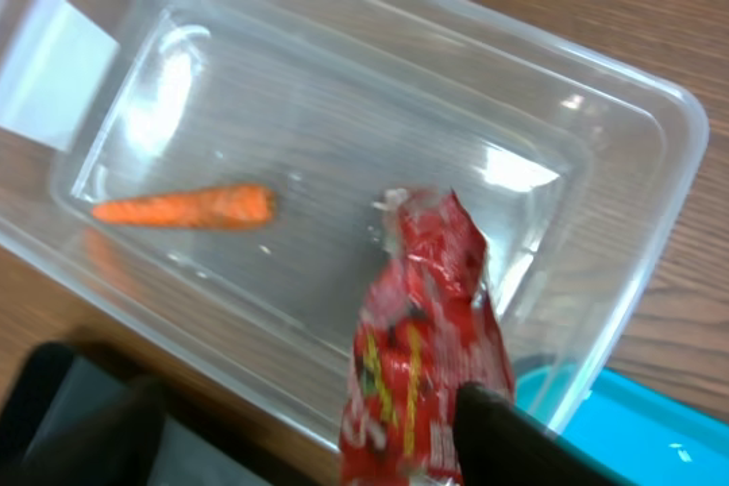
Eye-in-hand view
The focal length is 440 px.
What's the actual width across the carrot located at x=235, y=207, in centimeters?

2.2 centimeters

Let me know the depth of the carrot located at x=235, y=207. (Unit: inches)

10.6 inches

